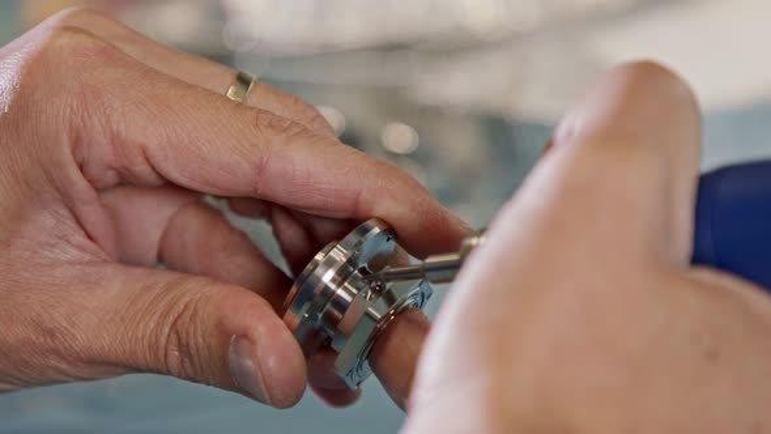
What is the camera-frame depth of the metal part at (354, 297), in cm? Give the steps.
Edges: (393, 232), (299, 344)
Real size parallel to the image plane ≈ 3.0 cm
Size in pixels = sqrt((393 - 299)^2 + (344 - 232)^2) = 146 px
Focal length ≈ 1560 px
Depth = focal length * real size / size in pixels = 1560 * 3.0 / 146 = 32.1 cm
